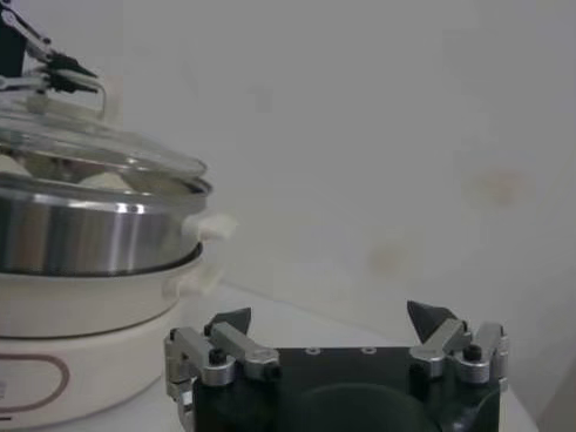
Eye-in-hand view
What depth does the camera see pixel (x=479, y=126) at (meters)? About 0.629 meters
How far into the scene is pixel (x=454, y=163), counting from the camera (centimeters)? About 64.6 centimeters
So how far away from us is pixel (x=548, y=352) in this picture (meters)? About 0.654 meters
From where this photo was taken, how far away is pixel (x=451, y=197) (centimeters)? About 65.6 centimeters
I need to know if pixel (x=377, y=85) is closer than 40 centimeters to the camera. No
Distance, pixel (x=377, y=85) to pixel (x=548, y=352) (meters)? About 0.565 meters
